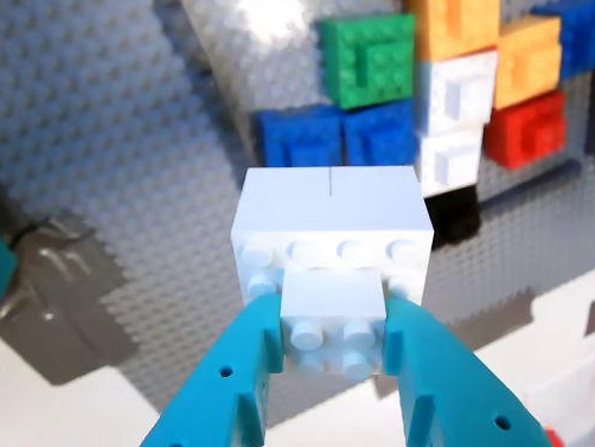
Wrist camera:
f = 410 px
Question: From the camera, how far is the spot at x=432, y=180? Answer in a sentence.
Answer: From where the picture was taken, the spot at x=432, y=180 is about 18.6 cm away.

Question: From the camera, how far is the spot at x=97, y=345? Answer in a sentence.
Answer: From where the picture was taken, the spot at x=97, y=345 is about 21.1 cm away.

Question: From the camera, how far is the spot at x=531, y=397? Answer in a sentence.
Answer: From where the picture was taken, the spot at x=531, y=397 is about 38.9 cm away.

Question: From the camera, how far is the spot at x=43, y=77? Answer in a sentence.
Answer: From where the picture was taken, the spot at x=43, y=77 is about 14.3 cm away.

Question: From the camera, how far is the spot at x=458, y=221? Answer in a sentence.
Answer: From where the picture was taken, the spot at x=458, y=221 is about 19.8 cm away.

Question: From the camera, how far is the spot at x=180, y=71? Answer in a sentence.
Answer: From where the picture was taken, the spot at x=180, y=71 is about 15.3 cm away.

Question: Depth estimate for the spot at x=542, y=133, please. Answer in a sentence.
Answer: In camera coordinates, the spot at x=542, y=133 has a depth of 17.9 cm.

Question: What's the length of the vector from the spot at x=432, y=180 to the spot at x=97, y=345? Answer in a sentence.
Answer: The direct distance between the spot at x=432, y=180 and the spot at x=97, y=345 works out to 17.9 cm.

